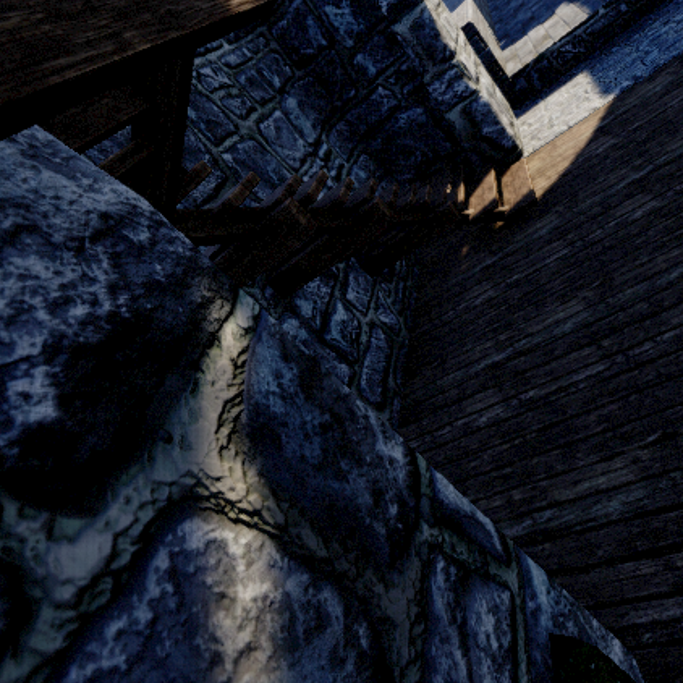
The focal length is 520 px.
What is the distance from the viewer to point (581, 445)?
118 inches

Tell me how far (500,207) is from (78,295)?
17.4ft

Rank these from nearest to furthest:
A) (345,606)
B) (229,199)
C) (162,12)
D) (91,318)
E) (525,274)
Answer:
(91,318) < (345,606) < (162,12) < (229,199) < (525,274)

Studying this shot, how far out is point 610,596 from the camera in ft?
7.78

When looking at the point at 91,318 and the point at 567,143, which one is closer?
the point at 91,318

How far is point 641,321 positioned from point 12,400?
11.6 ft

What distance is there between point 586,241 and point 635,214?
414 mm

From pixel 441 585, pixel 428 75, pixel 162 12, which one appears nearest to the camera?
pixel 162 12

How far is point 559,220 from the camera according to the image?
4.81 m

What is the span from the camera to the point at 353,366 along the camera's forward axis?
432 centimetres

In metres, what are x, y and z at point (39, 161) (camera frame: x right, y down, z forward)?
(-0.53, -0.32, 0.92)

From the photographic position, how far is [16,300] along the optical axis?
0.78m

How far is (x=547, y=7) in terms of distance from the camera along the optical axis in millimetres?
9153

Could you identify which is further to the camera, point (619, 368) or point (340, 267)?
point (340, 267)

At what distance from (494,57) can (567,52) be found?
1.04m

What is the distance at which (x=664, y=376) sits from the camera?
2913 millimetres

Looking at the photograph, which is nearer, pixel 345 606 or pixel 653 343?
pixel 345 606

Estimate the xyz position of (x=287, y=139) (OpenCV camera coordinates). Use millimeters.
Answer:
(-545, -2073, 5226)

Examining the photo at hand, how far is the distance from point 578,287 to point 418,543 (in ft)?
10.9

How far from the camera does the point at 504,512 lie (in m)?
3.09

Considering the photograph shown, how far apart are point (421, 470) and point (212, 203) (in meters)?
3.06

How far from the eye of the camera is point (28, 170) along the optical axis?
2.93 feet

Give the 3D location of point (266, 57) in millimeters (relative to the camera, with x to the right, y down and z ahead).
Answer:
(-839, -3220, 5733)
